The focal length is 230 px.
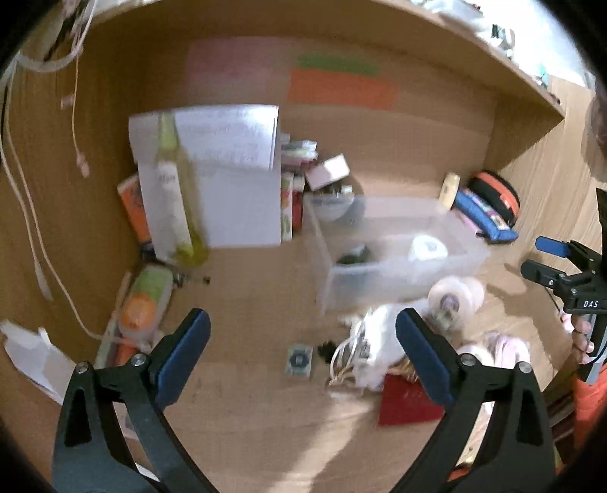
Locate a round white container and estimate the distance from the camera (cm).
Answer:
[426, 246], 33.3 cm

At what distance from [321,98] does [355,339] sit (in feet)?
1.256

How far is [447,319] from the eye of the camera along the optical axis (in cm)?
23.0

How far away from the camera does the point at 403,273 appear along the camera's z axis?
25.0 centimetres

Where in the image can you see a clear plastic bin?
(466, 246)

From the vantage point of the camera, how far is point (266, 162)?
0.245 m

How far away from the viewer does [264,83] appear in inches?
12.83

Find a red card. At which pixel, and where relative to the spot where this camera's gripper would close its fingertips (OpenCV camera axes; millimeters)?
(406, 405), offset (92, 109, 27)

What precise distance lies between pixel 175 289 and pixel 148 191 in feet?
0.474

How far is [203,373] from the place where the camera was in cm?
19.8

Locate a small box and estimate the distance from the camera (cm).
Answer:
(327,170), 37.3 cm

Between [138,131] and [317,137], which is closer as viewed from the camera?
[138,131]

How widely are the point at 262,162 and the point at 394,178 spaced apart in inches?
13.53

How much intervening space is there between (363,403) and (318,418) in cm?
4.7

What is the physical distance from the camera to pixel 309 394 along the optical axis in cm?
19.2

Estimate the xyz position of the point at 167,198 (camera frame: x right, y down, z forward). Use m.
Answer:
(-0.173, -0.059, 0.256)

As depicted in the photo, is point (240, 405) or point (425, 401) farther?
point (240, 405)

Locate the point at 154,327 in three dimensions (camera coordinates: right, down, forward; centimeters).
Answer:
(-17.1, 9.4, 21.8)

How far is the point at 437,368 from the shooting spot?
0.206 feet

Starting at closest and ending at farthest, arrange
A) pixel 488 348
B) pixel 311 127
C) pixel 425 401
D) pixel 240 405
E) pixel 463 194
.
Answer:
1. pixel 425 401
2. pixel 240 405
3. pixel 488 348
4. pixel 311 127
5. pixel 463 194

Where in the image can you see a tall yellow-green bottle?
(174, 190)

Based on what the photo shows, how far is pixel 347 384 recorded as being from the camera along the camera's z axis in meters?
0.201
